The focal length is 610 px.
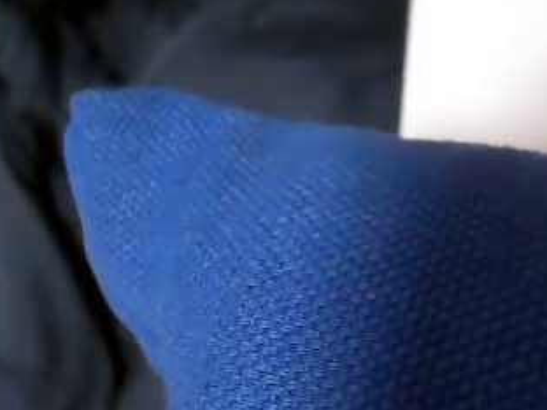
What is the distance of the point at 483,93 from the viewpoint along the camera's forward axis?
288 millimetres

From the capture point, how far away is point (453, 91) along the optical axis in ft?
0.98

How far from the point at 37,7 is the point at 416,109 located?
1.060 feet

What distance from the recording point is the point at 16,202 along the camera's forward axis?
0.59 m

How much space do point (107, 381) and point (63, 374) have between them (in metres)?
0.04

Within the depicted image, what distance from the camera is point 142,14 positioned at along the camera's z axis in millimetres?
466

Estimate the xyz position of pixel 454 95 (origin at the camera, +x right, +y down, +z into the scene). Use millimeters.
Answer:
(92, -56, 298)

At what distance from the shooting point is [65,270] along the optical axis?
22.62 inches

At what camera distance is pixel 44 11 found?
49.6 cm

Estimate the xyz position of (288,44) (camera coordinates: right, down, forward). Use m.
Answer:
(0.009, -0.105, 0.397)

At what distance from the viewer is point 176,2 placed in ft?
1.44

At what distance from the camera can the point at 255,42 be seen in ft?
1.33

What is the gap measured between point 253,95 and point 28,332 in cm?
30.6

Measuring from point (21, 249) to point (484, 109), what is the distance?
444 mm

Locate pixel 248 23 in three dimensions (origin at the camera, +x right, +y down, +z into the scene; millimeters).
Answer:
(-17, -120, 405)

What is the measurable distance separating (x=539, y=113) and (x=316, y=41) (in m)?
0.17

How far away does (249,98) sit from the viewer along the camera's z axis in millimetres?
420
